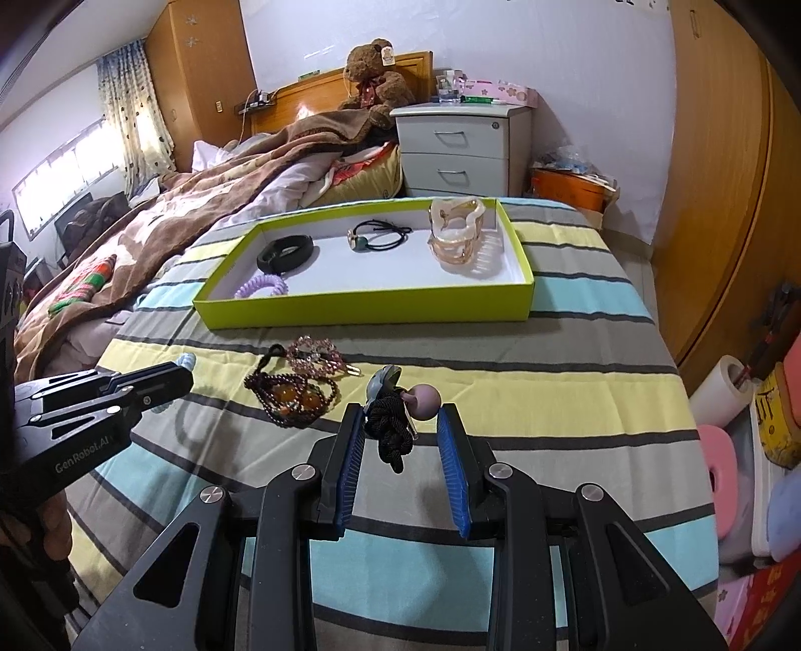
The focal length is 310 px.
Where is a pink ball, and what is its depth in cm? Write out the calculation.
Pixel: (424, 401)
Endpoints: (415, 385), (431, 418)
Size in pixels = √((431 − 415)² + (418 − 385)²) = 37 px
Actual size ≈ 1.5 cm
Depth = focal length × actual size / size in pixels = 310 × 1.5 / 37 = 12.6 cm
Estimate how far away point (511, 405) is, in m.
0.164
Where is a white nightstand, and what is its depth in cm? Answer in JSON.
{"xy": [454, 147], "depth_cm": 84.0}
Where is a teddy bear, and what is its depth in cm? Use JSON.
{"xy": [385, 91], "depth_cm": 88.0}
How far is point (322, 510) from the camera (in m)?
0.066
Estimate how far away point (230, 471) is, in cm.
15.3
